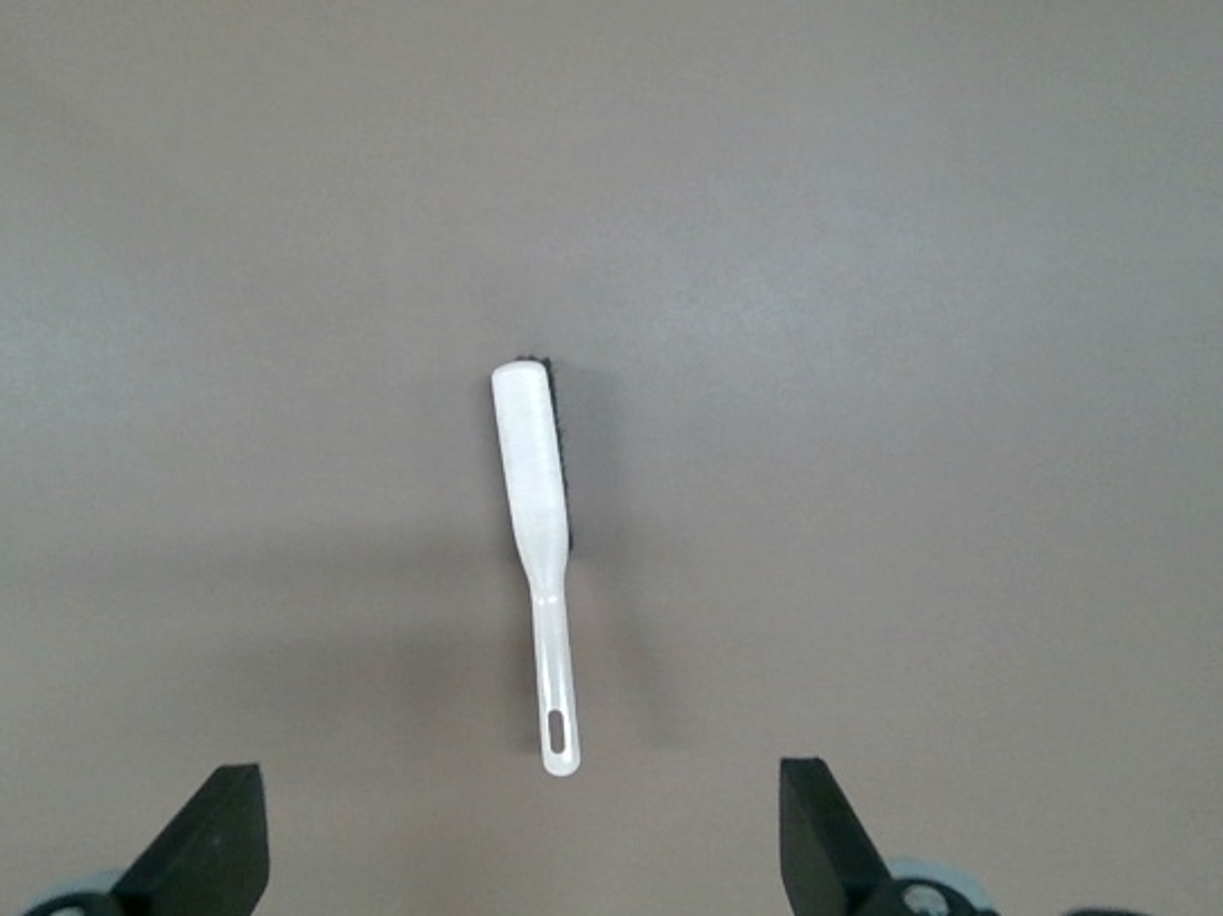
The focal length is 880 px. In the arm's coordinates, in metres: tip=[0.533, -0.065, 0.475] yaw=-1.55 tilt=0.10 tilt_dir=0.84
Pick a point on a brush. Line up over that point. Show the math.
Brush: at (538, 504)
Where the gripper would land: (608, 508)
Error right in the picture ≈ -0.048 m
Error up in the picture ≈ 0.007 m
Picture right, in the arm's axes = (cos(yaw), sin(yaw)) = (cos(-1.55), sin(-1.55)) = (0.021, -1.000)
Picture up, in the arm's axes = (-sin(yaw), cos(yaw)) = (1.000, 0.021)
Move = error right × picture right + error up × picture up = -0.048 × (0.021, -1.000) + 0.007 × (1.000, 0.021) = (0.006, 0.048) m
New position = tip + move = (0.533, -0.065) + (0.006, 0.048) = (0.539, -0.017) m
Distance to move = √(0.006² + 0.048²) = 0.048 m
Lined up before moving (within 0.02 m)? 0.048 ≥ 0.02, so no
